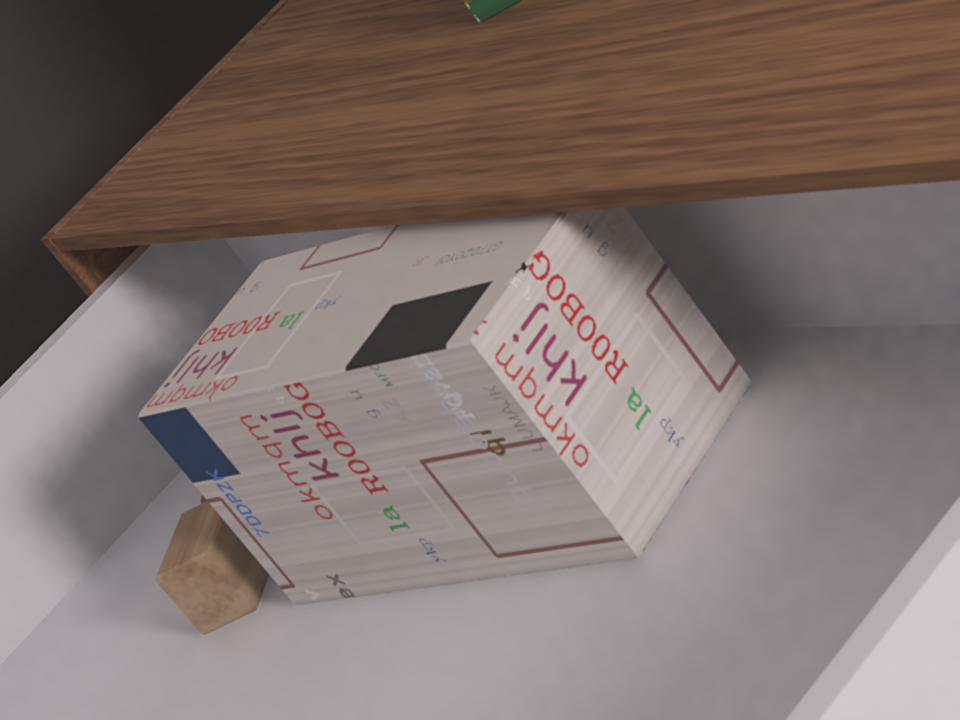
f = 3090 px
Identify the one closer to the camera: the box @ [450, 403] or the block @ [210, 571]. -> The box.
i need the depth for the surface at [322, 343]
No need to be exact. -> 76 centimetres.
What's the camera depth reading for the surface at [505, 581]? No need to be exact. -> 77 centimetres.
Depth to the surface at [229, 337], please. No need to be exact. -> 81 centimetres.
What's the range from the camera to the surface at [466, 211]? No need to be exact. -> 76 centimetres.
